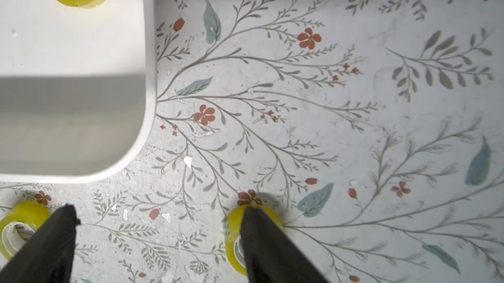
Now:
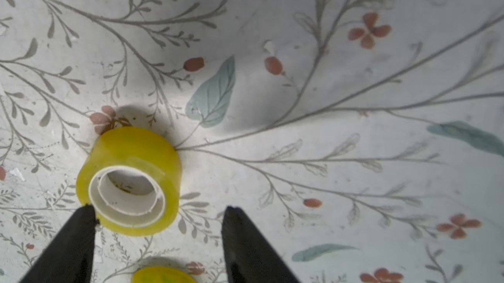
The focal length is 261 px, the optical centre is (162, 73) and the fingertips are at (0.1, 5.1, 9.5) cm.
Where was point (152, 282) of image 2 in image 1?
out of view
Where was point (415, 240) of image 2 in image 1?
out of view
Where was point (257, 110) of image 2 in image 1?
[337, 214]
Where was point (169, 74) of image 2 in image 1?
[296, 182]
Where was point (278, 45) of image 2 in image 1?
[357, 183]
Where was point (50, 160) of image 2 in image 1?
[197, 213]
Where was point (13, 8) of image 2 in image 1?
[223, 125]
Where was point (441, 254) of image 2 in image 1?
out of view
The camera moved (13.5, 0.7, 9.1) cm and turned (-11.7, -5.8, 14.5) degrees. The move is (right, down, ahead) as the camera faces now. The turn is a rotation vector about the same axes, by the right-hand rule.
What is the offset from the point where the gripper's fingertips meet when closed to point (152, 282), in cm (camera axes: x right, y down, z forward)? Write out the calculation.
Match in image 1: out of view, so can't triangulate
Depth by eye ≈ 16.2 cm
Right of the camera ≈ -0.6 cm
Down from the camera ≈ 12.2 cm
Offset = (right, down, depth) - fingertips = (-0.6, 12.2, 16.2) - (0.1, 5.1, 9.5) = (-0.7, 7.1, 6.7) cm
Would closing now pinch that exact spot? no
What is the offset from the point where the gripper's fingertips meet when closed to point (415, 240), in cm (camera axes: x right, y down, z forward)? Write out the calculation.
Match in image 1: out of view, so can't triangulate
Depth by eye ≈ 12.8 cm
Right of the camera ≈ 12.5 cm
Down from the camera ≈ 7.7 cm
Offset = (right, down, depth) - fingertips = (12.5, 7.7, 12.8) - (0.1, 5.1, 9.5) = (12.4, 2.6, 3.3) cm
Would closing now pinch that exact spot? no
